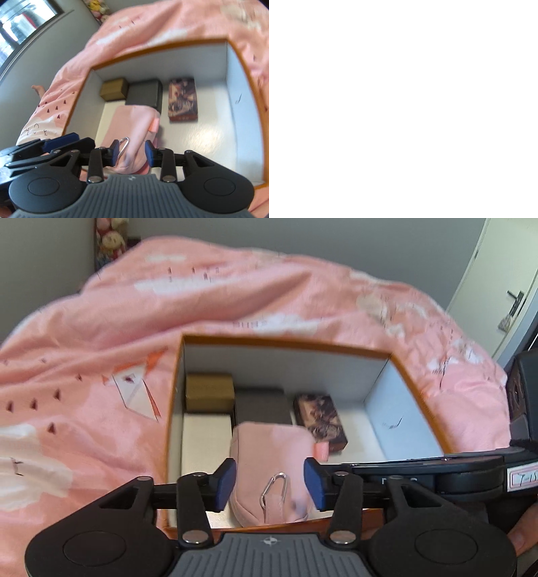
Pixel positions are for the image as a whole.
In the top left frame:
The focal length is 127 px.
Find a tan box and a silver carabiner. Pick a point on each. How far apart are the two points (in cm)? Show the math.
Tan box: pixel (114, 91), depth ~ 27.8 cm
Silver carabiner: pixel (123, 147), depth ~ 20.0 cm
Offset across the image ~ 10.8 cm
Depth offset = 27.8 - 20.0 = 7.8 cm
Straight-line distance = sqrt(offset across the image**2 + depth offset**2) = sqrt(10.8**2 + 7.8**2) = 13.3 cm
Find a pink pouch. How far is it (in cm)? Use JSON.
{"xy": [127, 121], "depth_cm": 22.4}
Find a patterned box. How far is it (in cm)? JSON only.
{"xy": [183, 99], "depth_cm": 23.0}
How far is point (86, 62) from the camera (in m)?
0.429
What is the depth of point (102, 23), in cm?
154.2
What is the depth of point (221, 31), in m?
0.217
